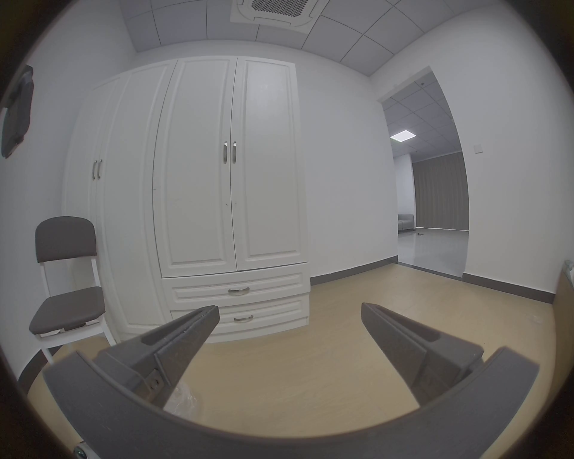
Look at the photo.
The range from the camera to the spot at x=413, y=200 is 180 in.
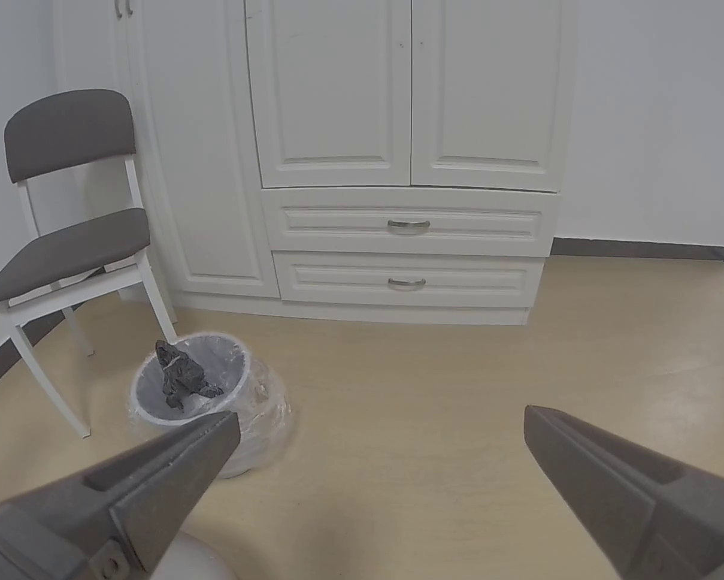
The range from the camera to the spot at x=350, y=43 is 23 in.
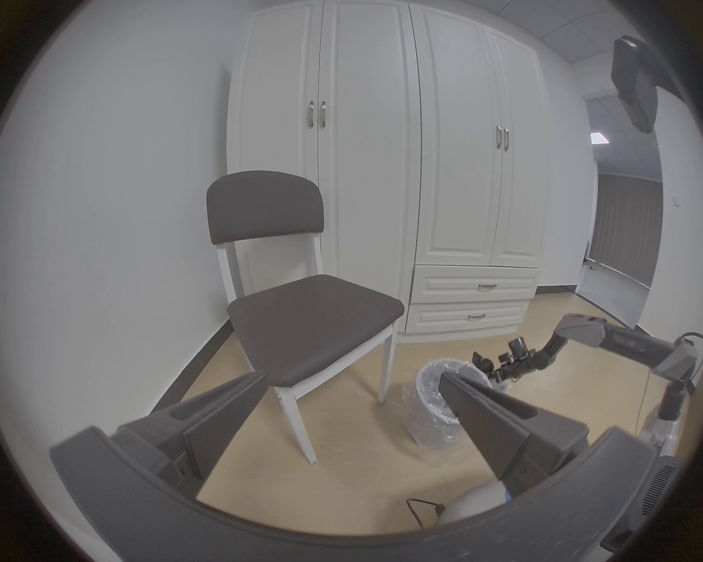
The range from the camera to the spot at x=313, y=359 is 12 in.
